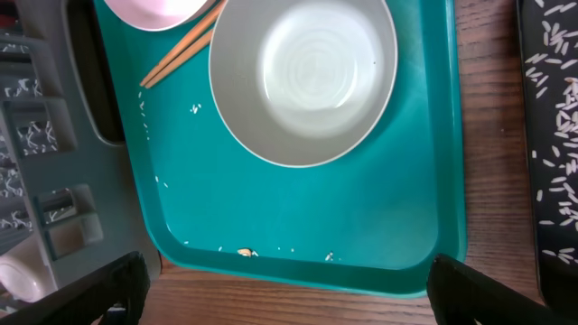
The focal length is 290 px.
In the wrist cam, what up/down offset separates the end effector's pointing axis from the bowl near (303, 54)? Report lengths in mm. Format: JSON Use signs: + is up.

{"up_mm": 54}

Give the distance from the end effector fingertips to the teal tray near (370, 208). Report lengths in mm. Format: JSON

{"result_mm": 136}

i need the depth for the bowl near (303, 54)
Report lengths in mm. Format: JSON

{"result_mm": 212}

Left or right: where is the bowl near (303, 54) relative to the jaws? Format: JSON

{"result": "right"}

